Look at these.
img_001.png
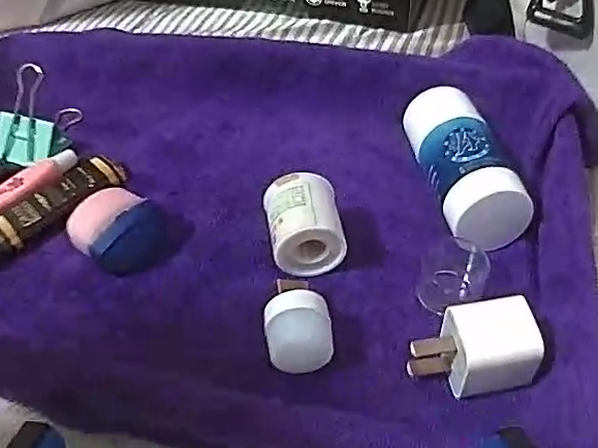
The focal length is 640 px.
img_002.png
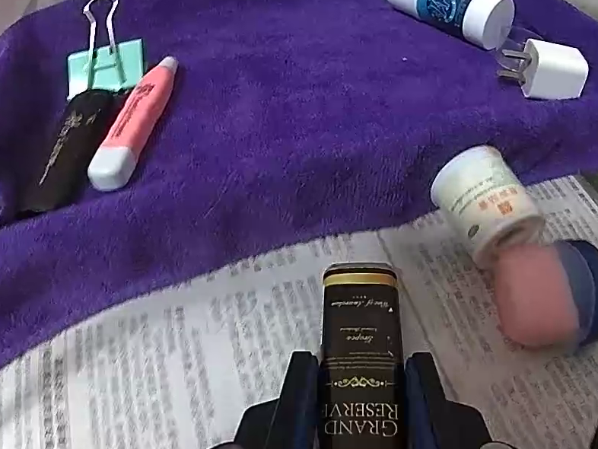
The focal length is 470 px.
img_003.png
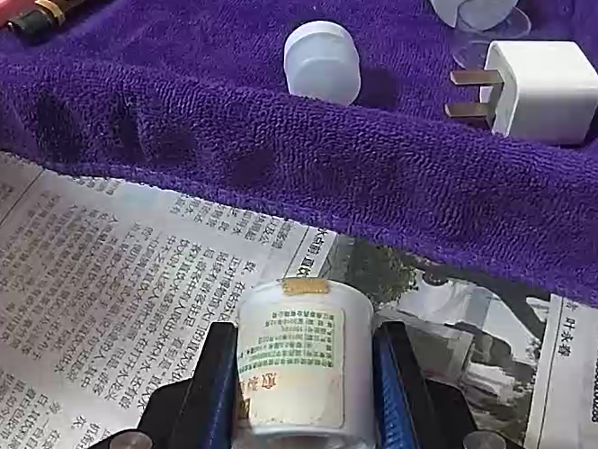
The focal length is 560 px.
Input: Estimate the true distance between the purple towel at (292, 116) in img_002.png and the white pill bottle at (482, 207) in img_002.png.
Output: 9.7 centimetres
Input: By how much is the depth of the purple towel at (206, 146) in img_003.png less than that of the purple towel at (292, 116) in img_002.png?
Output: 5.6 centimetres
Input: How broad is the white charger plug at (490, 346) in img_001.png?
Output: 3.2 centimetres
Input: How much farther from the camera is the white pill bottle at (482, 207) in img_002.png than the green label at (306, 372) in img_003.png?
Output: 4.7 centimetres
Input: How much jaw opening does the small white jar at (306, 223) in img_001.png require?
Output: 2.7 centimetres
